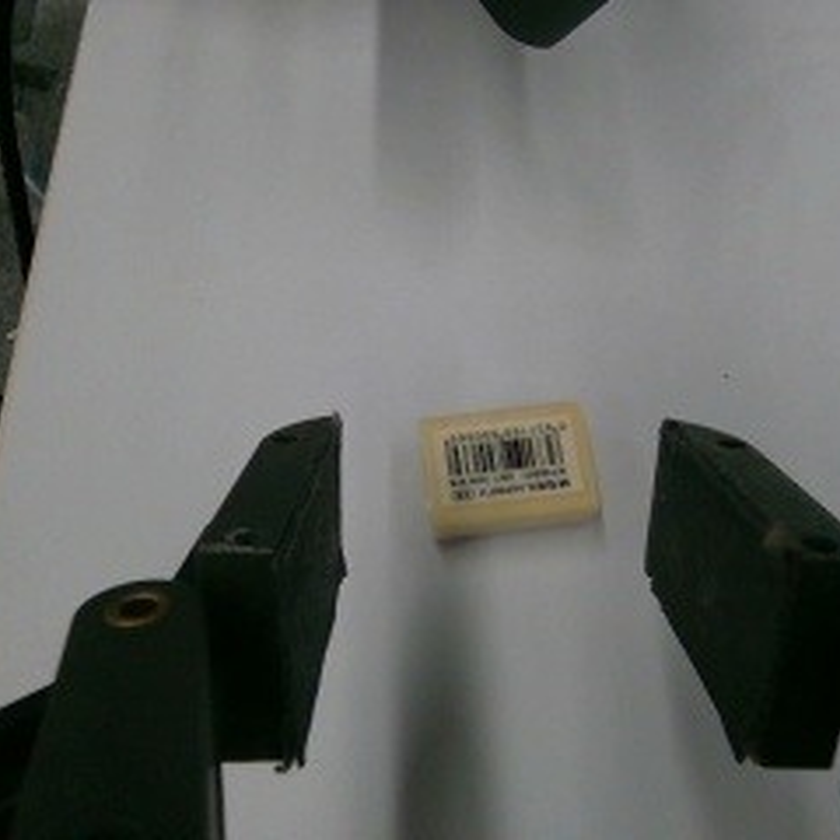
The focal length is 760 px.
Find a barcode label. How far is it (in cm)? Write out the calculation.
Pixel: (509, 463)
Edges: (444, 468), (576, 453)
Size in the image = √((576 − 444)² + (468 − 453)²) = 133 px
Real size ≈ 2.6 cm
Distance from the camera = focal length × real size ÷ size in the image = 760 × 2.6 ÷ 133 = 14.9 cm
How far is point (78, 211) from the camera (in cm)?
19.1
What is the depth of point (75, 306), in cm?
18.1
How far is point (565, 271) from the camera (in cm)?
18.0
